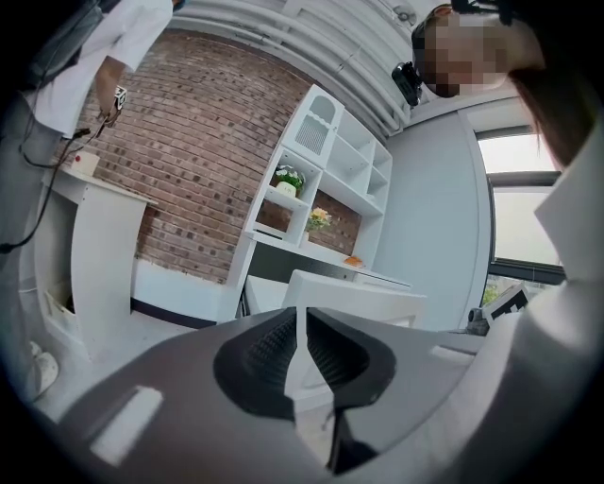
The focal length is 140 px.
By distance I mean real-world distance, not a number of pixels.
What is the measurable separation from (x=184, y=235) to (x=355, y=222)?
1476mm

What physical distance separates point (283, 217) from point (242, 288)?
766mm

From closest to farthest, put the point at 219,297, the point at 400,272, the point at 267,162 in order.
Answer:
the point at 219,297, the point at 267,162, the point at 400,272

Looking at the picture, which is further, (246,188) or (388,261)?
(388,261)

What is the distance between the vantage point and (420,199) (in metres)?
1.226

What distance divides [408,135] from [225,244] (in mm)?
2522

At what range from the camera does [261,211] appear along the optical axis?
0.980 meters

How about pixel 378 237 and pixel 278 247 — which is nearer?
pixel 278 247

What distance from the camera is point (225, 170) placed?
839 mm

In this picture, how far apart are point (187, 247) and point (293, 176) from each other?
803 millimetres

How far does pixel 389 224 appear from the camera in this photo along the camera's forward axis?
1474 mm

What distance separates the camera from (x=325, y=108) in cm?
79.1

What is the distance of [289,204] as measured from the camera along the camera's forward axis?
87.6 centimetres

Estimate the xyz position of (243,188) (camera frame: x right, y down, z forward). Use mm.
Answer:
(-413, -360, 912)

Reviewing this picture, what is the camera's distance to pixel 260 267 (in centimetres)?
36.4

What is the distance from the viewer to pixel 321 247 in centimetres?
113.9

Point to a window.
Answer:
(528, 221)

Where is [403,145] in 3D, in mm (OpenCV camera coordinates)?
(1362, -1295, 1480)
